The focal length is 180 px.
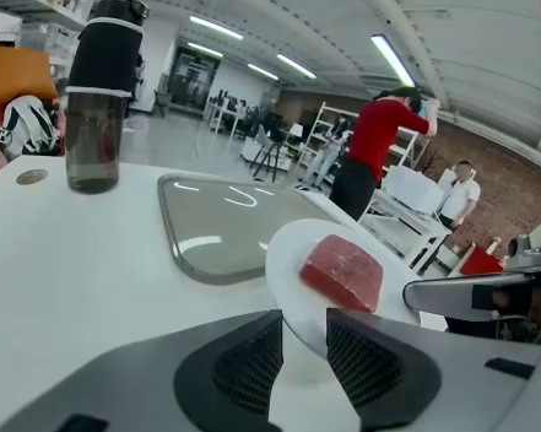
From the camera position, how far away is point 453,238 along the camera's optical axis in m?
2.351

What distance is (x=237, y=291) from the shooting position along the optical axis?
0.187 metres

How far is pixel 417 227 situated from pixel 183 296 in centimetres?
130.7

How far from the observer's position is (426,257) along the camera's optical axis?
1383 millimetres

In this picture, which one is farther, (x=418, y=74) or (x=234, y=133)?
(x=234, y=133)

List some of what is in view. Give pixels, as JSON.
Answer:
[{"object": "meat", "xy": [342, 273]}, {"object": "plate", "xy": [283, 258]}]

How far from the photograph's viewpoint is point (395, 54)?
1.708 meters

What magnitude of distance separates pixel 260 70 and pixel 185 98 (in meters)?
2.592

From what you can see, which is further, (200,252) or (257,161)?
(257,161)

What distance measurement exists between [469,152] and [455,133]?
494 mm

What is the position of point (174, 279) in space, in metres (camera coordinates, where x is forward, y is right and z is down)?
(0.175, -0.096, 0.062)

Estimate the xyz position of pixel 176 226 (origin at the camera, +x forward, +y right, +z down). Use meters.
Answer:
(0.240, -0.125, 0.014)

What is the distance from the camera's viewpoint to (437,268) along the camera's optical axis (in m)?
2.329

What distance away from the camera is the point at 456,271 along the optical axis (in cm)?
198.2

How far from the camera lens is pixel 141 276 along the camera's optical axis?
0.535 ft

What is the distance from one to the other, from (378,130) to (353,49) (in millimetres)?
3438

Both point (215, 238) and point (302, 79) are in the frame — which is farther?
point (302, 79)

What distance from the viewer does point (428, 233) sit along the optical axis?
2.960 ft
